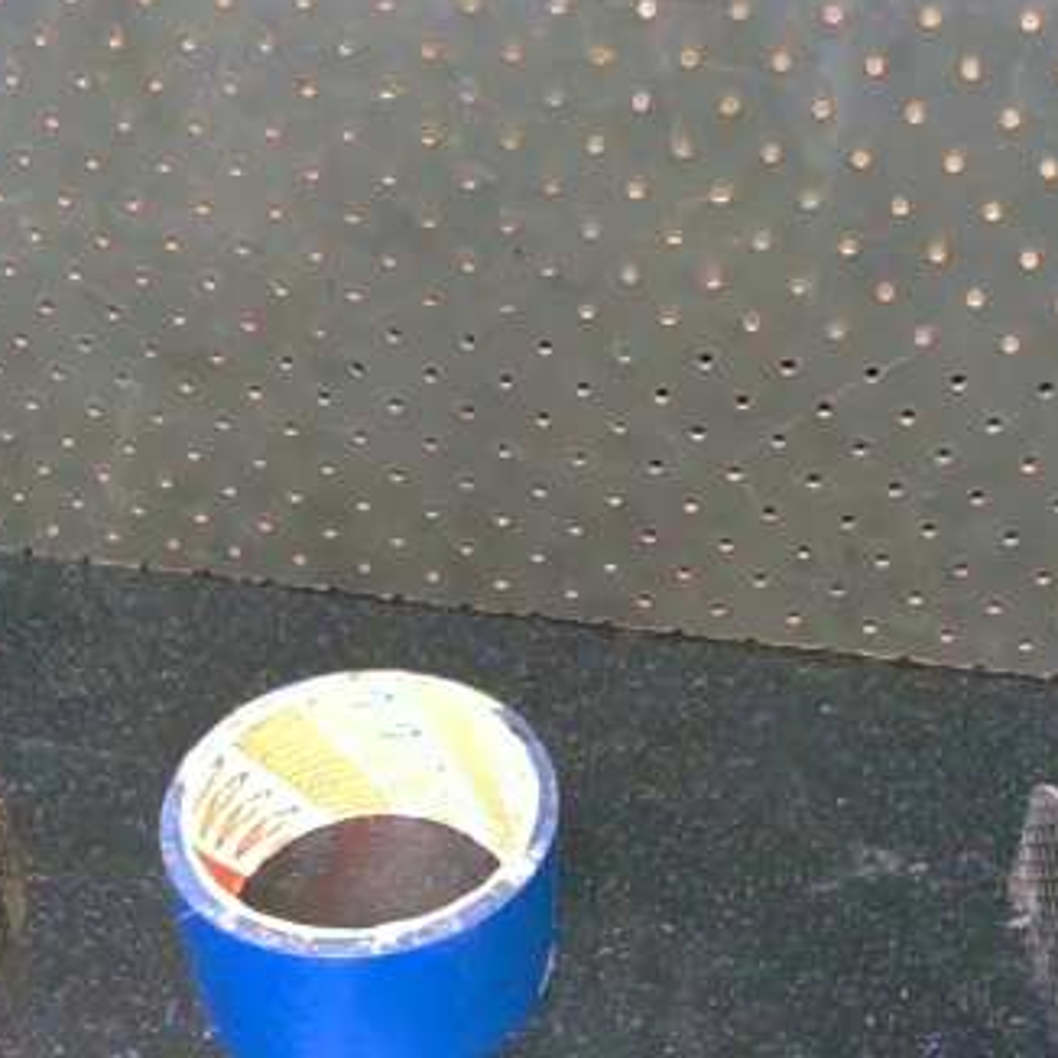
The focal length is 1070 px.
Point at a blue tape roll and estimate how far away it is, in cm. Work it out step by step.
Pixel: (420, 988)
Endpoints: (167, 864), (556, 864)
Apparent span = 556 - 167 = 389 px
Physical span ≈ 8.7 cm
Depth = focal length * physical span / apparent span = 1070 * 8.7 / 389 = 23.9 cm
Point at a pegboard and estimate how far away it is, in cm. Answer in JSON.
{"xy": [920, 296], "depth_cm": 31.8}
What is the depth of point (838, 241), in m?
0.32
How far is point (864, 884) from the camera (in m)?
0.29
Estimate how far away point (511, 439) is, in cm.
36.7
